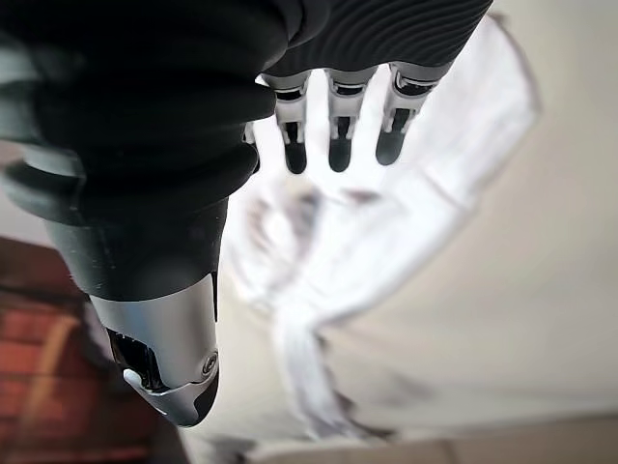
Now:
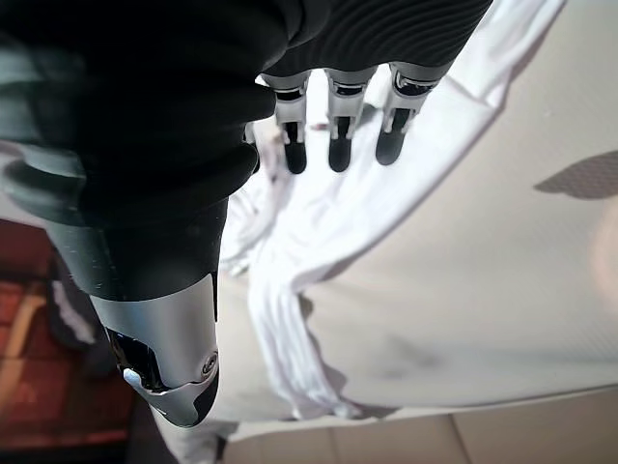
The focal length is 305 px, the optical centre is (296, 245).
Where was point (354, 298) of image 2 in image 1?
[362, 340]
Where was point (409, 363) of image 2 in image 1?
[409, 396]
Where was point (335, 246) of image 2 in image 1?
[346, 297]
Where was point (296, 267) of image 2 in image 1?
[315, 311]
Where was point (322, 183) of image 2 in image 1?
[334, 242]
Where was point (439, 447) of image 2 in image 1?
out of view
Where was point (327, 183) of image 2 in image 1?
[339, 243]
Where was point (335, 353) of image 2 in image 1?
[348, 385]
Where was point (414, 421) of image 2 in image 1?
[419, 446]
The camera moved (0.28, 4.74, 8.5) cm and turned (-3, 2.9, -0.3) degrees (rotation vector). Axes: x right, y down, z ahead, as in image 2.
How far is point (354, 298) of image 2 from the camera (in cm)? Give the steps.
Match in image 1: (362, 340)
Lens distortion: small
Corrected for the turn = (362, 340) rotated by (3, -2.9, 0.3) degrees = (345, 322)
Shift in y = 322 - 298 = 24 px
Pixels from centre = 322 - 245 = 77 px
Depth = (focal length * move down - pixels from centre * move ahead) / shift = (305 * 4.74 - 77 * 8.5) / 24 = (1445.7 - 654.5) / 24 = 791.2 / 24 = 33.0 cm
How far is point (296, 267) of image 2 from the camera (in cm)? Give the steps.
Match in image 1: (315, 311)
Lens distortion: small
Corrected for the turn = (315, 311) rotated by (3, -2.9, 0.3) degrees = (299, 294)
Shift in y = 294 - 267 = 27 px
Pixels from centre = 294 - 245 = 49 px
Depth = (focal length * move down - pixels from centre * move ahead) / shift = (305 * 4.74 - 49 * 8.5) / 27 = (1445.7 - 416.5) / 27 = 1029.2 / 27 = 38.1 cm
